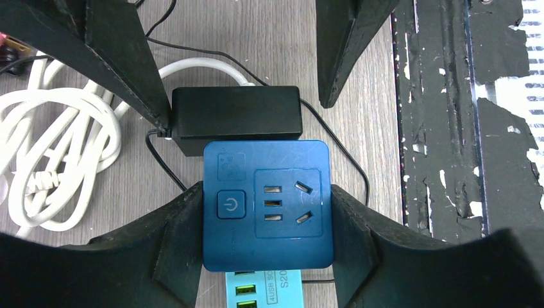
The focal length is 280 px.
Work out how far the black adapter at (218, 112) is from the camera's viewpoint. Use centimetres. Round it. Roughly 15 centimetres
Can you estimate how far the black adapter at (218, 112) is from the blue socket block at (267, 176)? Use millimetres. Roughly 47 millimetres
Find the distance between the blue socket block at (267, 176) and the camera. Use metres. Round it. Roughly 0.13 metres
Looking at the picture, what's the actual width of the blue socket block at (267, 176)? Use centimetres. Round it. Roughly 6 centimetres
